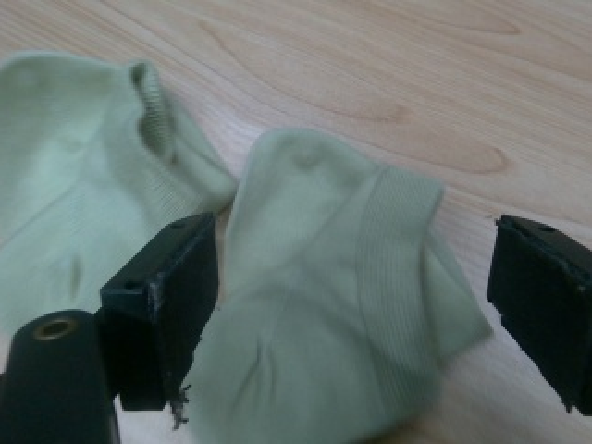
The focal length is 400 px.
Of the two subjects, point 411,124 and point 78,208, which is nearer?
point 78,208

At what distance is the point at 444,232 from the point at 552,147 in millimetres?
55

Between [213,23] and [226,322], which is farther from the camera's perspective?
[213,23]

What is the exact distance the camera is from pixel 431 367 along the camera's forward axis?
0.119m

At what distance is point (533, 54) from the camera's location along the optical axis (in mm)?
159

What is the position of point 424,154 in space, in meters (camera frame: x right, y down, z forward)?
(0.047, -0.025, 0.146)

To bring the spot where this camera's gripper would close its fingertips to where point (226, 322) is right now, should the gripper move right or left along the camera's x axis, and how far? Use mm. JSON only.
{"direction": "left", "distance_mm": 34}

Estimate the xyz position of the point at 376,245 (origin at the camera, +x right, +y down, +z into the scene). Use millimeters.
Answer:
(23, 7, 113)

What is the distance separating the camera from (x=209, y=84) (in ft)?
0.527

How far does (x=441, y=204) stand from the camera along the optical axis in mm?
138

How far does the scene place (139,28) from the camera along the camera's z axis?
17.3 cm

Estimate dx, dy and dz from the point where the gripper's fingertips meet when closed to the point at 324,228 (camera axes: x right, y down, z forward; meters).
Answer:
(-0.005, -0.004, 0.015)

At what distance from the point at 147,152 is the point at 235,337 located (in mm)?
59

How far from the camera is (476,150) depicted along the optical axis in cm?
14.5

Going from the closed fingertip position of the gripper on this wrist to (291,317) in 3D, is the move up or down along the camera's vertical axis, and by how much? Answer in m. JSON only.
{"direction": "down", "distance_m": 0.020}

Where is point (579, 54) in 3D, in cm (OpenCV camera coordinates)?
(11.6, -6.9, 15.8)

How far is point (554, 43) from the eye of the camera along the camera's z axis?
0.527 ft

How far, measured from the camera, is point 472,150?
0.145 metres

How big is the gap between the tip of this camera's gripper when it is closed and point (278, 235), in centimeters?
3.2

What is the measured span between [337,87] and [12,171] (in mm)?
123

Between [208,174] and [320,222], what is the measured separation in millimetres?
44

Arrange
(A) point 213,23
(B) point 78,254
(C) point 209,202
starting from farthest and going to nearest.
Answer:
(A) point 213,23 → (C) point 209,202 → (B) point 78,254

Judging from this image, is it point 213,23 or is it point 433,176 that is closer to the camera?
point 433,176

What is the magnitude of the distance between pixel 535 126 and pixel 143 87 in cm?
14.1

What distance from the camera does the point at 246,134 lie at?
15.2 cm

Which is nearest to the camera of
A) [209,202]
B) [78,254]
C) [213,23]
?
[78,254]

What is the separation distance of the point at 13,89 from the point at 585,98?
212 millimetres
